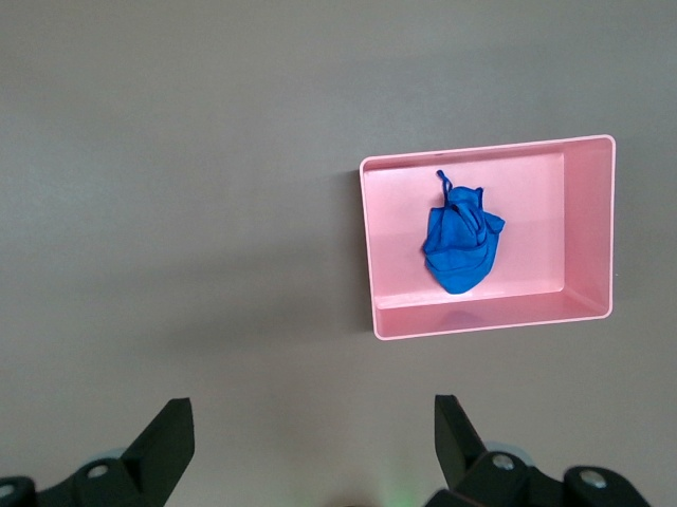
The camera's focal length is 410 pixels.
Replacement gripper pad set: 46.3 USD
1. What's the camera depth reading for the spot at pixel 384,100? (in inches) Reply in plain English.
The depth is 23.1 inches.
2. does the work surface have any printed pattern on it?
No, it's a plain grey surface with no printed pattern.
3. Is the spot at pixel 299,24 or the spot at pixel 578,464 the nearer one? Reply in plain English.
the spot at pixel 299,24
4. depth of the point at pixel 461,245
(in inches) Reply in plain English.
It's 23.6 inches away.
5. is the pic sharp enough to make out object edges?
Yes, the edges of the objects are clear.
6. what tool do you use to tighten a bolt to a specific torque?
A torque wrench
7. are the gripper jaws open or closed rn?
They're open, with a wide gap between them.
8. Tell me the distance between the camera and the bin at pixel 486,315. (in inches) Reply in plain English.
Its depth is about 23.3 inches.
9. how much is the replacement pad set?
46.3 USD
